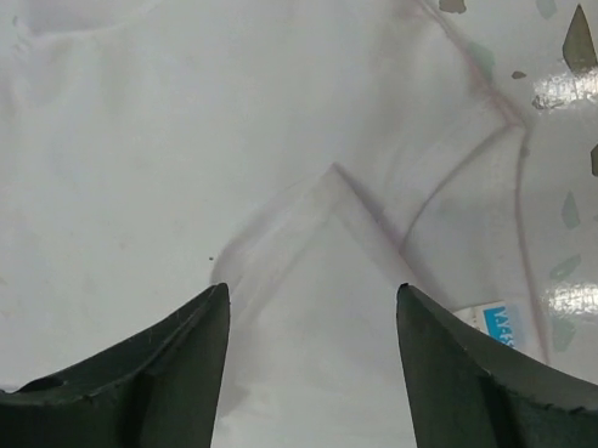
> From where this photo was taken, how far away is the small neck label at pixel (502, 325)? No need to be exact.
About 22 cm.
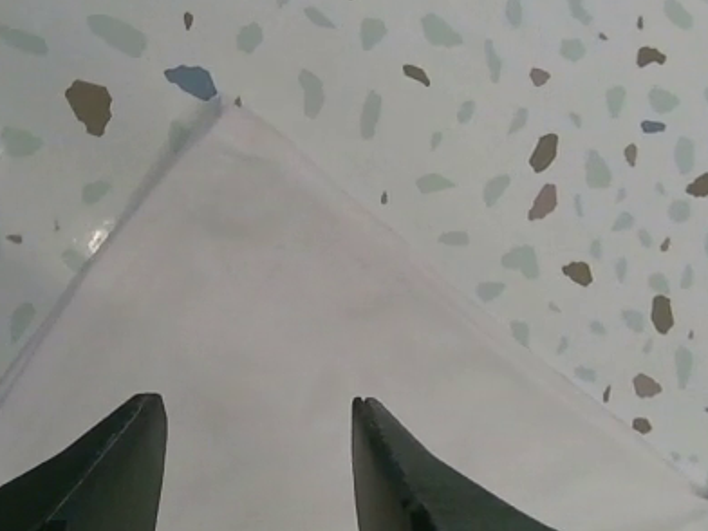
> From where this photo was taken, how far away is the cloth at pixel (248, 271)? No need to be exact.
About 27 cm.
